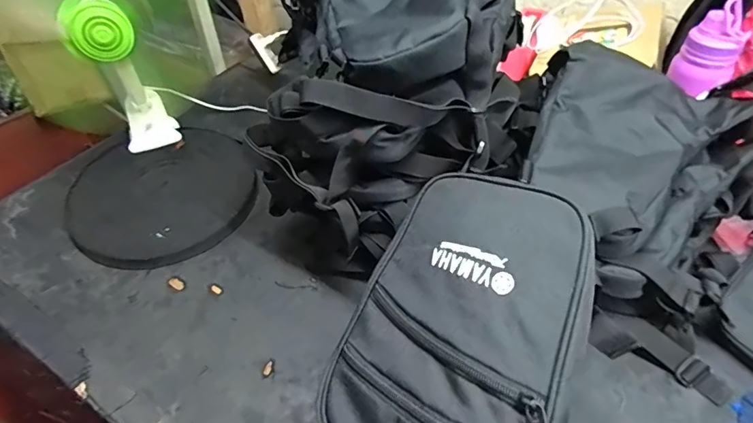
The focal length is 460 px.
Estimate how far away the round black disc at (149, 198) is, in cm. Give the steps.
Opposite edges: (64, 224), (258, 178)
Real span ≈ 31.4 cm
Span in pixels = √((258 - 64)² + (224 - 178)²) = 199 px
Distance = focal length × real span / span in pixels = 460 × 31.4 / 199 = 72.6 cm
